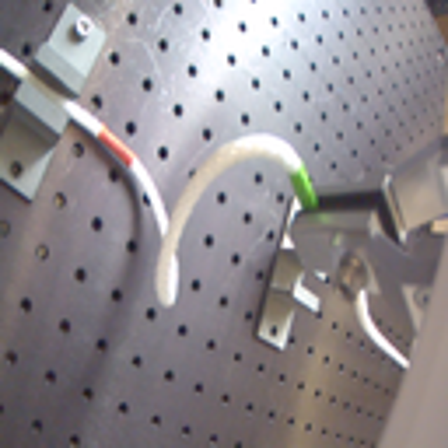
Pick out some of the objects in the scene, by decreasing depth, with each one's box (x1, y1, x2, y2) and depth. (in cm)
- metal bracket: [259, 248, 318, 350]; 26.6 cm
- gray metal clamp block: [35, 4, 105, 98]; 19.2 cm
- white cable: [63, 102, 102, 140]; 19.2 cm
- gray metal clamp block: [0, 80, 70, 200]; 17.7 cm
- metal bracket: [0, 4, 105, 200]; 17.1 cm

